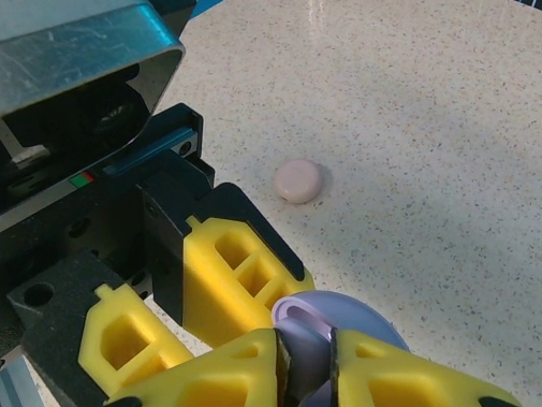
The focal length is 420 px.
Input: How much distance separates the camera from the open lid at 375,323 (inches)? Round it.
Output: About 4 inches
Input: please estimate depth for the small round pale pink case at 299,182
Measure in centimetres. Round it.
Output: About 42 centimetres
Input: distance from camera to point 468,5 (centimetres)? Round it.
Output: About 55 centimetres
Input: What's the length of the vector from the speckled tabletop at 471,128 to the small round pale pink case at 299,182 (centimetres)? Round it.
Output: About 20 centimetres
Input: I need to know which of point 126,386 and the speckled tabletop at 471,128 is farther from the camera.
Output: The speckled tabletop at 471,128
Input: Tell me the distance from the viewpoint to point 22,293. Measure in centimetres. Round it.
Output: About 10 centimetres
